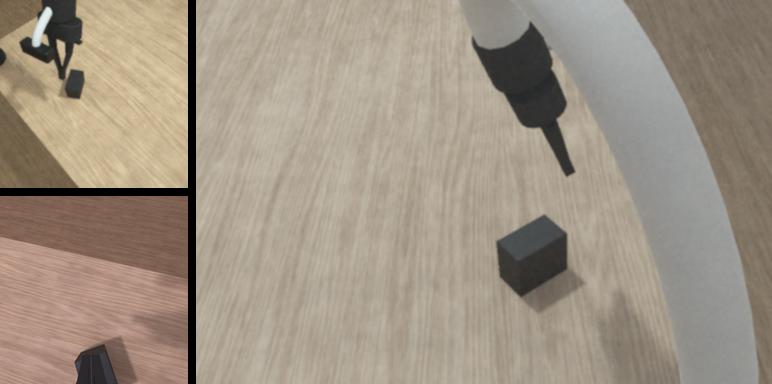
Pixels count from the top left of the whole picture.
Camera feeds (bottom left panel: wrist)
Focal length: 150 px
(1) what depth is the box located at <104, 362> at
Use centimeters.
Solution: Relative to the camera, the box located at <104, 362> sits at a depth of 18.5 cm.
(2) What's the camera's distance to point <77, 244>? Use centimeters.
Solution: Along the camera's viewing axis, point <77, 244> is 118.3 cm out.
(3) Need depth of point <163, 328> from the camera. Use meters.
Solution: From the viewpoint of this photo, point <163, 328> is 0.251 m away.
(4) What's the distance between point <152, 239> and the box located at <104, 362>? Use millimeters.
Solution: The distance of point <152, 239> from the box located at <104, 362> is about 1182 mm.
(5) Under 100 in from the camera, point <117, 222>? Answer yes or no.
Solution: Yes
